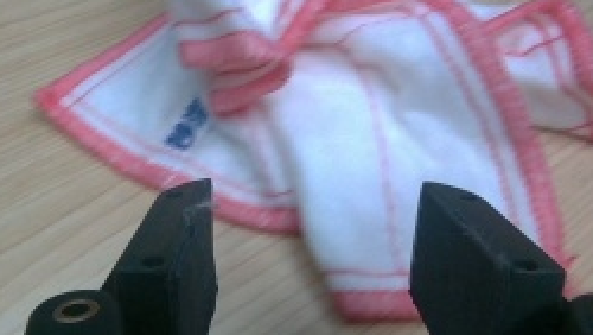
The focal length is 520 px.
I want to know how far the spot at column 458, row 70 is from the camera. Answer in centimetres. 15 centimetres
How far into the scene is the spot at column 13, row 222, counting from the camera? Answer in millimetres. 148 millimetres
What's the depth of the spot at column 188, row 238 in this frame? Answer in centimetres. 8 centimetres
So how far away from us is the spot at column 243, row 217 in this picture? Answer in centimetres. 15 centimetres
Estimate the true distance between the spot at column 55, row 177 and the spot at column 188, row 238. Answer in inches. 4 inches
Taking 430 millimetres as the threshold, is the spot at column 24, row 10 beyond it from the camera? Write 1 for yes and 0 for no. 0
